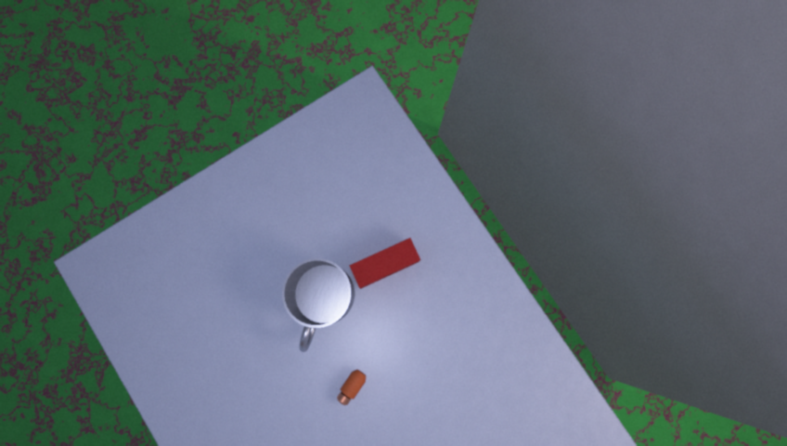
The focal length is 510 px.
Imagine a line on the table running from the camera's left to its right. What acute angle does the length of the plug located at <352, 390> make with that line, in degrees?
~55°

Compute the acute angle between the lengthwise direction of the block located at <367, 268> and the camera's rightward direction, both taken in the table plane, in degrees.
~25°

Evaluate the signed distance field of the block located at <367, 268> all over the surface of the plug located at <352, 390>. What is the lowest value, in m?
~0.113 m

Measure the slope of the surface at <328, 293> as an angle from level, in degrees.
~0°

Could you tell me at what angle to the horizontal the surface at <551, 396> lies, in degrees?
~0°

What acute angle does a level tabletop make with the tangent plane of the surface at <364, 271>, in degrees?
~0°

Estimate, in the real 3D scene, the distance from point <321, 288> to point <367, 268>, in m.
~0.084 m

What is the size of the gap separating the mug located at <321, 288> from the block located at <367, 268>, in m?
~0.007 m

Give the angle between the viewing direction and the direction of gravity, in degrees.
~9°

